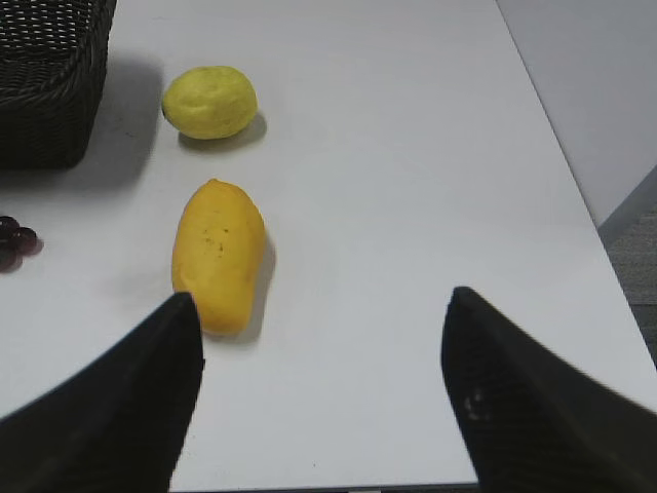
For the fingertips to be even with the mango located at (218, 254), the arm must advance 18.9 cm.
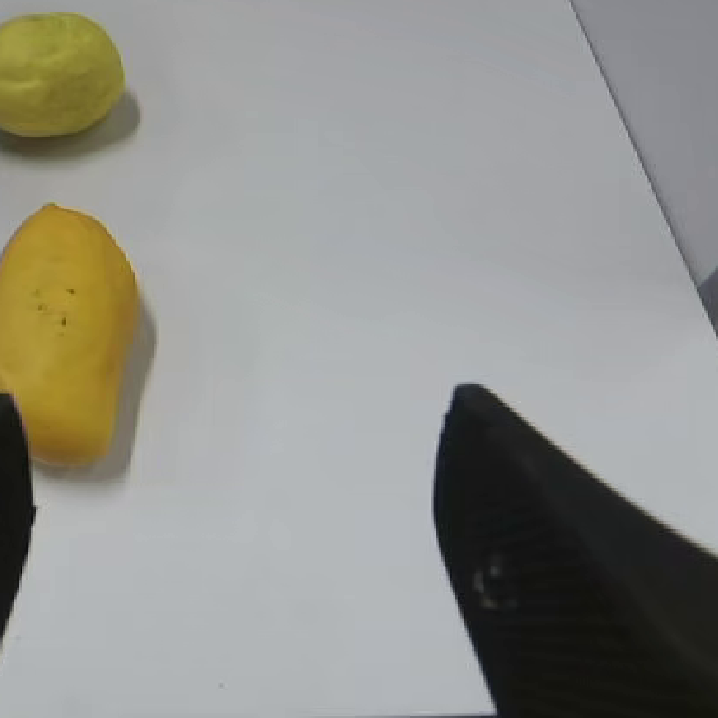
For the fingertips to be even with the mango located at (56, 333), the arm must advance 18.8 cm.
